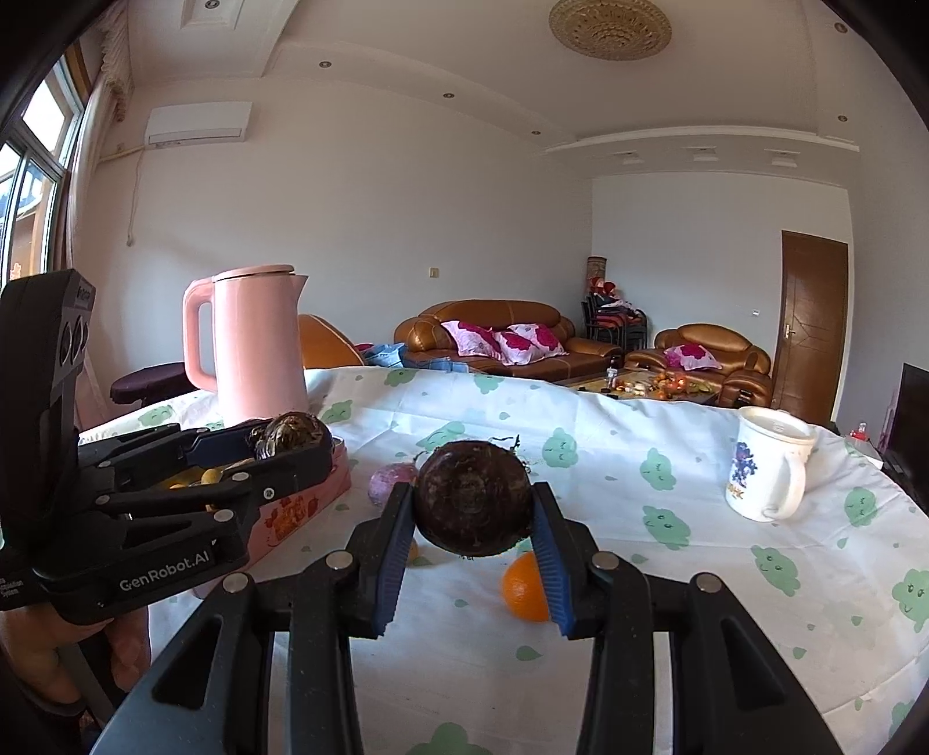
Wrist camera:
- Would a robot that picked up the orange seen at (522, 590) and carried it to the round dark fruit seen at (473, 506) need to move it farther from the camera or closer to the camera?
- Closer.
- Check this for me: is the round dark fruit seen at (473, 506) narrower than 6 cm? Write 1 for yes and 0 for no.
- 1
